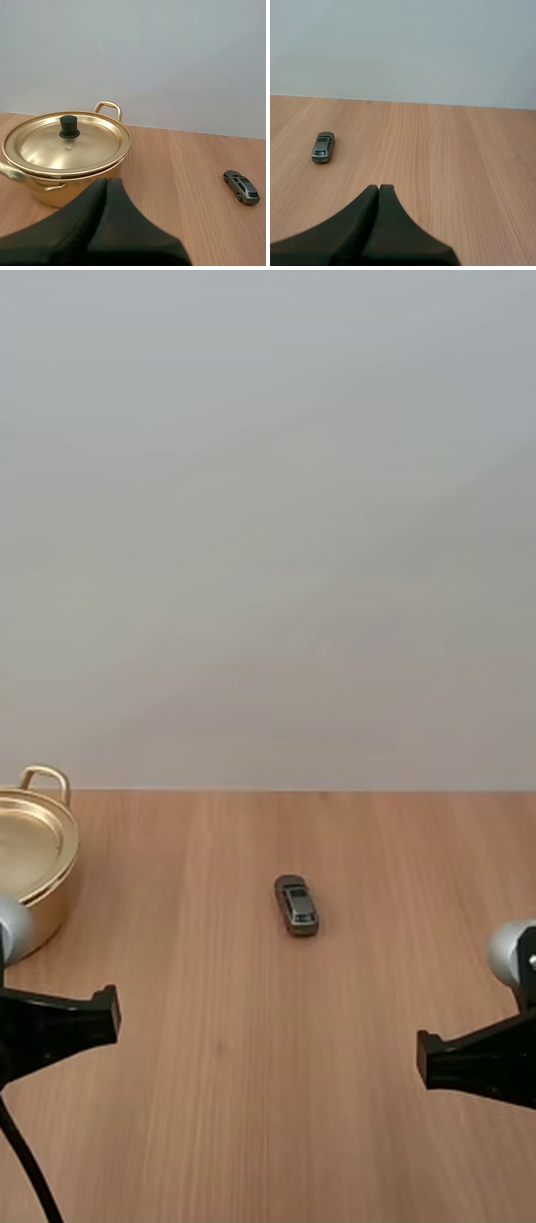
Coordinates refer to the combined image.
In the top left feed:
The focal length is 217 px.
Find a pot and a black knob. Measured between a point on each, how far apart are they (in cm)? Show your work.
Pot: pixel (74, 152), depth: about 26.3 cm
Black knob: pixel (69, 127), depth: about 27.8 cm
Offset across the image: about 3.3 cm
Depth offset = 27.8 - 26.3 = 1.5 cm
Straight-line distance = sqrt(offset across the image^2 + depth offset^2) = sqrt(3.3^2 + 1.5^2) = 3.6 cm
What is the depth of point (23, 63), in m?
0.45
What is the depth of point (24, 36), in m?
0.42
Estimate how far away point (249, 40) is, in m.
0.40
